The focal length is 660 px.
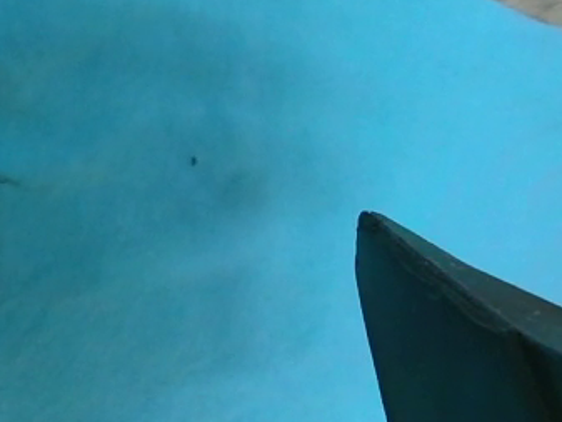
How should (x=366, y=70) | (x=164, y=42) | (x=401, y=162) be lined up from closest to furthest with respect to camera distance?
(x=164, y=42) < (x=366, y=70) < (x=401, y=162)

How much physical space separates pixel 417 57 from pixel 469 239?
0.290ft

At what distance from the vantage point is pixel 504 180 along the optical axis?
29.2 centimetres

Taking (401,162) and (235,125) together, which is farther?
(401,162)

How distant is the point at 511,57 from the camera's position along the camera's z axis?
270 millimetres

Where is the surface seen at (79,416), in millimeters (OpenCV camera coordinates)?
(-62, 63, 201)

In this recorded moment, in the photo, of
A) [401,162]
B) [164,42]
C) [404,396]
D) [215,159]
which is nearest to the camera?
[404,396]

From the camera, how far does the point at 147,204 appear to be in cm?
19.2

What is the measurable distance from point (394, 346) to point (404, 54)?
13.6 cm

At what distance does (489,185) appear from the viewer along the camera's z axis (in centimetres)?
28.7

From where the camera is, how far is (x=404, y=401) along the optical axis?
123 millimetres

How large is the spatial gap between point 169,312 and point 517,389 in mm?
142

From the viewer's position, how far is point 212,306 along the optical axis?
21.9cm

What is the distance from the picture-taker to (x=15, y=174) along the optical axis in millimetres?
166

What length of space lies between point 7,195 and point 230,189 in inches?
2.78

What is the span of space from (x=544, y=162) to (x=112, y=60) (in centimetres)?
21.0

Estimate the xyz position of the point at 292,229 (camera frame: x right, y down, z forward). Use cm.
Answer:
(0.3, 0.6, 22.9)

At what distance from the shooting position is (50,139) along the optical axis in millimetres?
168

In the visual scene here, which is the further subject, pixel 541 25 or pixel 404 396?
pixel 541 25

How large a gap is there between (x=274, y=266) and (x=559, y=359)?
159 millimetres

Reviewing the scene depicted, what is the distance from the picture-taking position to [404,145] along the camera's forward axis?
249 millimetres

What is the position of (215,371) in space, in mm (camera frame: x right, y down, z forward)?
(-23, 54, 228)

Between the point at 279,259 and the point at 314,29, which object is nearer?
the point at 314,29
